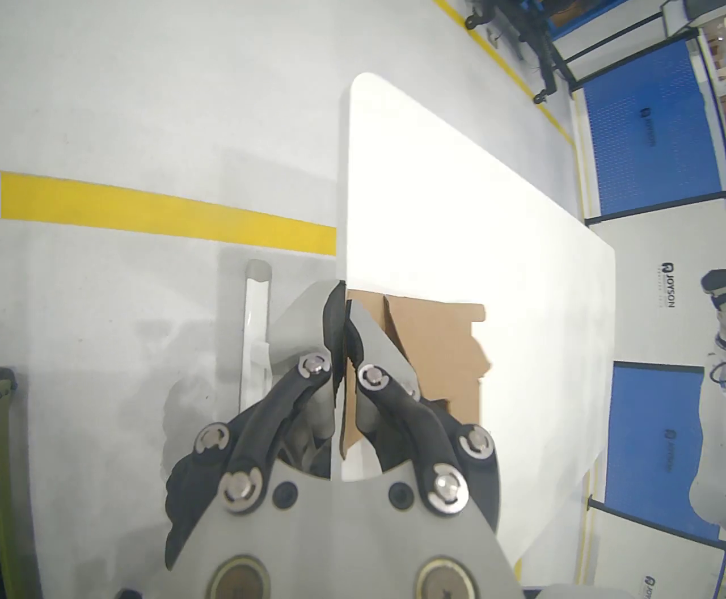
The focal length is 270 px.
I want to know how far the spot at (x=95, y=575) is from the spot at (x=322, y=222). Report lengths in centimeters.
107.0 cm

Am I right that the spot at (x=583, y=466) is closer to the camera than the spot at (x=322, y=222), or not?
Yes

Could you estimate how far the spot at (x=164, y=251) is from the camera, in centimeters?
64.4 cm

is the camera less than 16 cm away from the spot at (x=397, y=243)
No

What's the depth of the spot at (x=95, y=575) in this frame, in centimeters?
51.4 cm

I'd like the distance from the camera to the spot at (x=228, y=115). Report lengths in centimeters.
74.0 cm

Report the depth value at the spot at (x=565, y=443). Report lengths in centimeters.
51.4 cm

